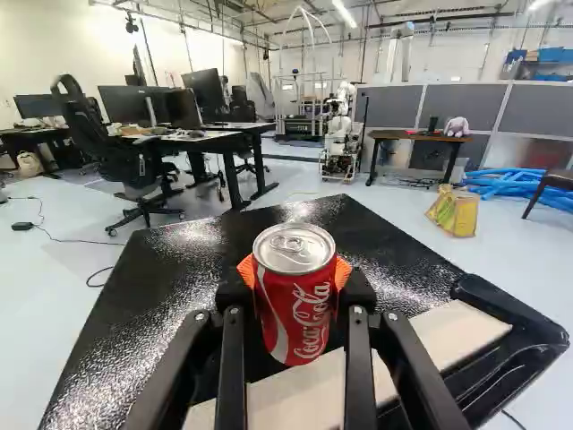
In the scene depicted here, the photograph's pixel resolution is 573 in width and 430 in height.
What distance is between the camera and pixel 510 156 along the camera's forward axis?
2613 mm

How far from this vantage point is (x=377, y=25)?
5.65 metres

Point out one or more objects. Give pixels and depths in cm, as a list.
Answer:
- red drink can [301,313]: 13.4 cm

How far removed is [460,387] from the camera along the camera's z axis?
0.590 ft

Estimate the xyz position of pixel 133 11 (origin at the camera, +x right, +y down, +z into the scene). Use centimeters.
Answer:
(-337.0, -446.8, 422.9)

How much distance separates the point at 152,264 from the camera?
0.33 meters

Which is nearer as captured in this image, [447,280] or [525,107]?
[447,280]

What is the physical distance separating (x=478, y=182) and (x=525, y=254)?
134.7 centimetres

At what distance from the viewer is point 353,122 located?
2.98 meters

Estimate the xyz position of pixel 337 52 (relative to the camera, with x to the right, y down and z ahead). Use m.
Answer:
(1.208, -4.967, 6.076)

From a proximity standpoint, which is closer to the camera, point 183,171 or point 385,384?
point 385,384

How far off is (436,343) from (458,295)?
0.08 m

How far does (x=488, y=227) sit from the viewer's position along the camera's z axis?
1.89 metres

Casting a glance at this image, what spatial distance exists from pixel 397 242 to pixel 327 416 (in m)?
0.27

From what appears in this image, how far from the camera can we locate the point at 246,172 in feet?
11.24

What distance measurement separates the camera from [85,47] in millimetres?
3915

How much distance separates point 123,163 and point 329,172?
2.22m

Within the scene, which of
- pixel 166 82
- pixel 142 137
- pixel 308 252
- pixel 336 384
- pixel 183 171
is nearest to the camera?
pixel 308 252
